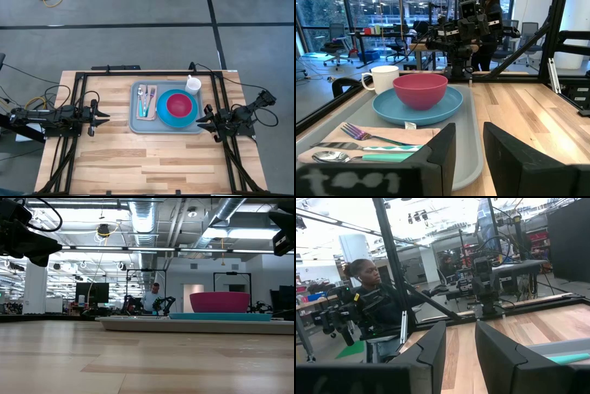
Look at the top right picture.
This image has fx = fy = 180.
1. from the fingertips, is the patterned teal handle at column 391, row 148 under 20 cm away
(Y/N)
N.
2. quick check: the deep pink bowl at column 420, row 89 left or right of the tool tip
Left.
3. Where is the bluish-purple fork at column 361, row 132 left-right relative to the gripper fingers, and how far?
21.4 cm left.
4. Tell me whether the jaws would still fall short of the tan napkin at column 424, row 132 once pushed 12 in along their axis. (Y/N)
N.
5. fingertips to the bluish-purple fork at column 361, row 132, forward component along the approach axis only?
23.5 cm.
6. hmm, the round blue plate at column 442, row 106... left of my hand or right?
Left.
